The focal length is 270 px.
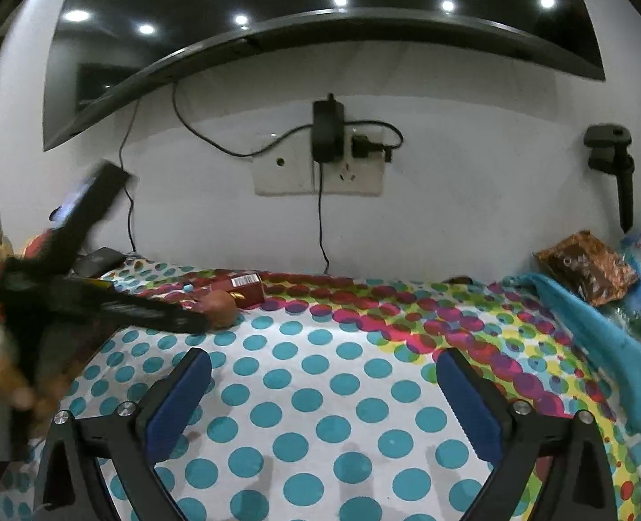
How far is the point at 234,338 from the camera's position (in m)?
0.264

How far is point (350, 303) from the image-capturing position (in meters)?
0.316

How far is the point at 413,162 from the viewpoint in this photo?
0.305 meters

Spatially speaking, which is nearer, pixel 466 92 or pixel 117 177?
pixel 117 177

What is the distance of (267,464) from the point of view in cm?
13.9

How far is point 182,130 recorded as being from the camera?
349 mm

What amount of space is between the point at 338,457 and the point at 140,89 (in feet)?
1.586

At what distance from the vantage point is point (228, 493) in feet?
0.378

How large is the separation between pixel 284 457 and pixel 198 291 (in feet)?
0.894

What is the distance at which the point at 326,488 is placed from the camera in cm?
12.2

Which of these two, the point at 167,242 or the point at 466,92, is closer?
the point at 466,92

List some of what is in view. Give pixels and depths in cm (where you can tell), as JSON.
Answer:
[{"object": "brown toy", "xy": [221, 307], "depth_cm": 26.6}, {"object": "turquoise cloth", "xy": [589, 324]}, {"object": "dark screen", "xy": [325, 17]}, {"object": "brown snack packet", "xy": [587, 268]}]

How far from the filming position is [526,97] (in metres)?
0.226

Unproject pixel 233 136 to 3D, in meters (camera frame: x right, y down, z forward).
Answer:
(-0.122, -0.175, 0.338)

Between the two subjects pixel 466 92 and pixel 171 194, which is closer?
pixel 466 92

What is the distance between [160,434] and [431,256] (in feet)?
1.164

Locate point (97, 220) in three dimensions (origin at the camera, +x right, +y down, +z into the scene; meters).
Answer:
(-0.136, -0.026, 0.123)

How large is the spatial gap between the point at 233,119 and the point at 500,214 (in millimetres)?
386
